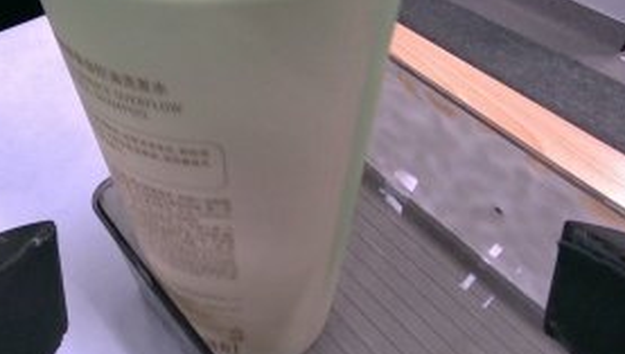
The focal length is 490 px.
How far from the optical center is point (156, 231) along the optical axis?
13.2cm

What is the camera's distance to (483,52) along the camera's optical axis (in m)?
1.48

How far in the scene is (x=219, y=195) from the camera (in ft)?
0.37

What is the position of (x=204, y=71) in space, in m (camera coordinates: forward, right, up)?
(0.086, -0.019, 0.019)

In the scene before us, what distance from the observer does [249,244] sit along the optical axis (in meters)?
0.13

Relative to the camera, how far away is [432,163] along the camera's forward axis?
259 mm

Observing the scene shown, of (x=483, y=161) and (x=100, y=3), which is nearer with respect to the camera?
(x=100, y=3)

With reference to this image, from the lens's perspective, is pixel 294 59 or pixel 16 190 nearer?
pixel 294 59

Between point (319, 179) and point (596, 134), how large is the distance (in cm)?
136.8

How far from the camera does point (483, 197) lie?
244mm

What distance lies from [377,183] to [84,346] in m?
0.18

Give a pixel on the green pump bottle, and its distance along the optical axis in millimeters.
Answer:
(235, 129), 97 millimeters

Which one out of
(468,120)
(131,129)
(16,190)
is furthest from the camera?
(16,190)

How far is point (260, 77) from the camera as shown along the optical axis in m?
0.09

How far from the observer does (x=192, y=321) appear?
17.1 cm

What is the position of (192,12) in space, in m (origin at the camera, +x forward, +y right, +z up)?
(0.078, -0.019, 0.026)

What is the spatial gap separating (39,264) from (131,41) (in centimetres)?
4.1
